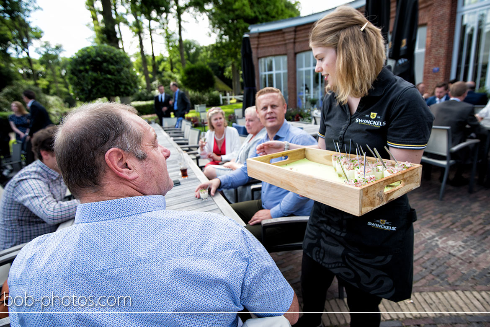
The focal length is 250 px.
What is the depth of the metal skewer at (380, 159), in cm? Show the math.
Edges: (374, 147), (386, 168)
Real size: about 12.8 cm
Size in pixels = sqrt((386 - 374)^2 + (168 - 147)^2) = 24 px
Distance = focal length * real size / size in pixels = 250 * 12.8 / 24 = 133.3 cm
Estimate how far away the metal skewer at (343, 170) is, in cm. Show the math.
Edges: (338, 158), (347, 181)
Real size: about 13.4 cm
Size in pixels = sqrt((347 - 338)^2 + (181 - 158)^2) = 25 px
Distance = focal length * real size / size in pixels = 250 * 13.4 / 25 = 134.0 cm
